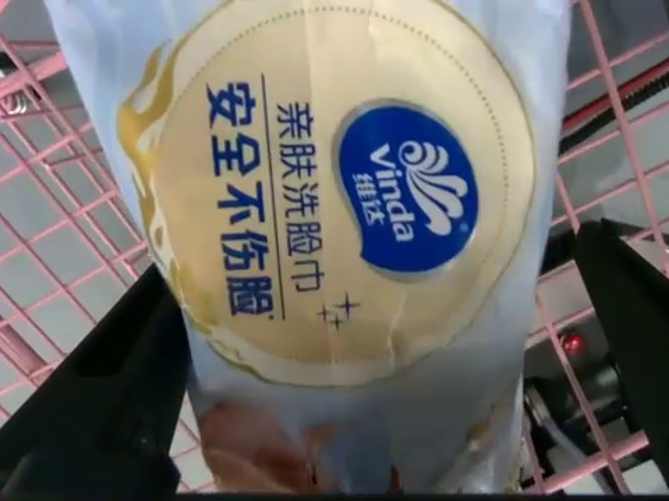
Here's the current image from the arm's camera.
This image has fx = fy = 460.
the blue round logo at [368, 209]–the spot at pixel [294, 88] distance: 2.1 cm
the spot at pixel [287, 144] distance from viewpoint: 7.0 cm
3D distance between the spot at pixel [287, 144] and the spot at pixel [467, 88]: 2.8 cm
distance camera to the blue round logo at [368, 209]: 7.2 cm
range the spot at pixel [361, 49] to the spot at pixel [329, 48]: 0.5 cm
straight-line distance the spot at pixel [375, 118] to the spot at pixel [340, 59]: 1.0 cm
the spot at pixel [294, 88] range from camera: 6.8 cm
